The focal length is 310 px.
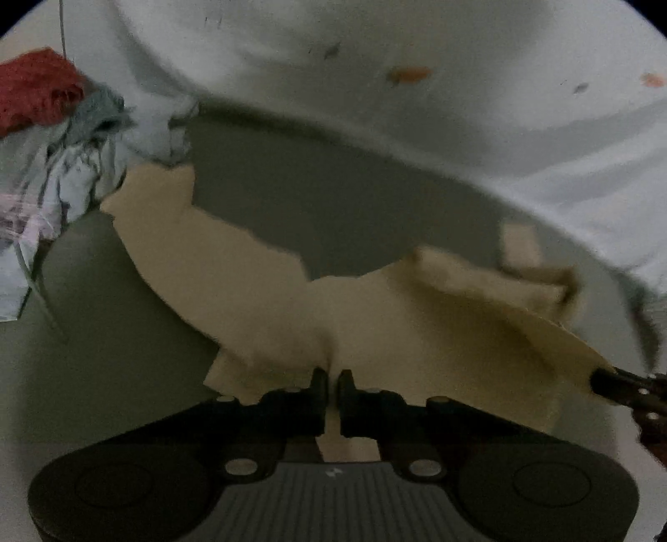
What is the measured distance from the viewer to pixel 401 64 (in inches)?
14.15

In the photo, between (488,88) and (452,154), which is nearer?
(488,88)

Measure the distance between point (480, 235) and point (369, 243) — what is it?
0.606 ft

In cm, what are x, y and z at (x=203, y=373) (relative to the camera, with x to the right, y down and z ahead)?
(-9.1, 5.3, 20.6)

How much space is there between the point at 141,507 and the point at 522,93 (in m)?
0.586

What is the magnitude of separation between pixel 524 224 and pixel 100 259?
612mm

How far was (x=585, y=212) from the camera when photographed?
1.636 feet

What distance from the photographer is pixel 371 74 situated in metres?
0.381

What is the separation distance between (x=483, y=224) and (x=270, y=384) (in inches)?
15.05

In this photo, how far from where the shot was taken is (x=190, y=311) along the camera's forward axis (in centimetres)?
21.5

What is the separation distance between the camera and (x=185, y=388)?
0.200 m

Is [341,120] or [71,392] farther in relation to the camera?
[341,120]

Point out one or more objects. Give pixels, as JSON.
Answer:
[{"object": "cream garment", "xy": [267, 300]}]

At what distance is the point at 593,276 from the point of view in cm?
45.4

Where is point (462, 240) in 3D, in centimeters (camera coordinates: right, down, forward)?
(16.9, -7.6, 37.1)

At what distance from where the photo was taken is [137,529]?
0.036 m

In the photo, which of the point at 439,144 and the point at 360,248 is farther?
the point at 439,144

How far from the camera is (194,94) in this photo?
422mm
